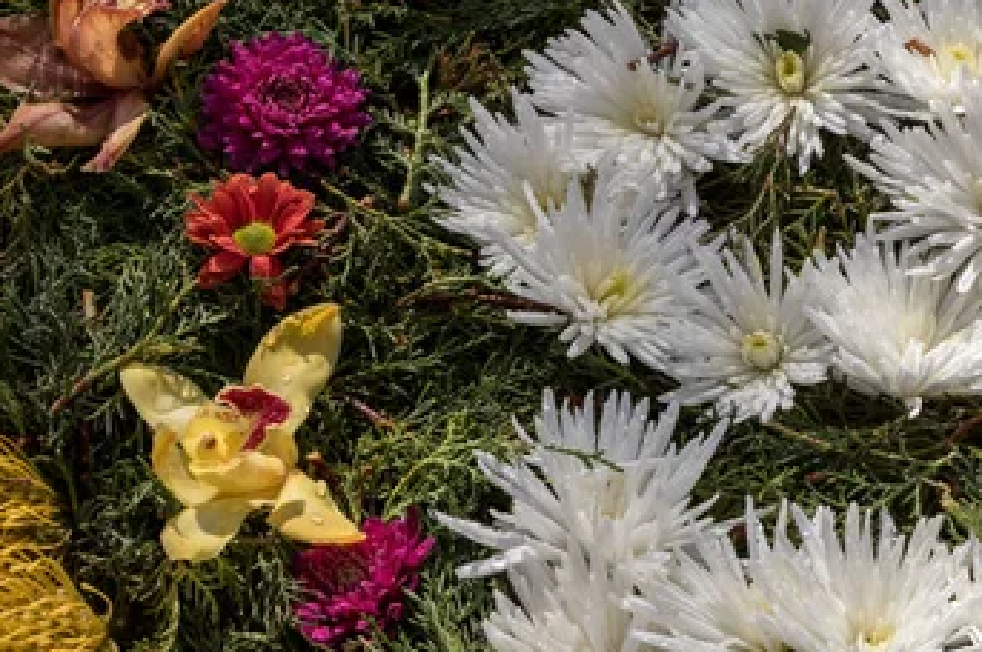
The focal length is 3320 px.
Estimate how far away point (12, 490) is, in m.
1.044
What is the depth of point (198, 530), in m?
1.017
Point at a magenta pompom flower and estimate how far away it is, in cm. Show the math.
Position in the image: (282, 107)
Edge pixels: (204, 107), (365, 107)
Size in pixels = 365 - 204 = 161 px
Physical size: about 5.3 cm
Depth = focal length * physical size / size in pixels = 3320 * 5.3 / 161 = 109.3 cm
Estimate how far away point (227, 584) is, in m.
1.027
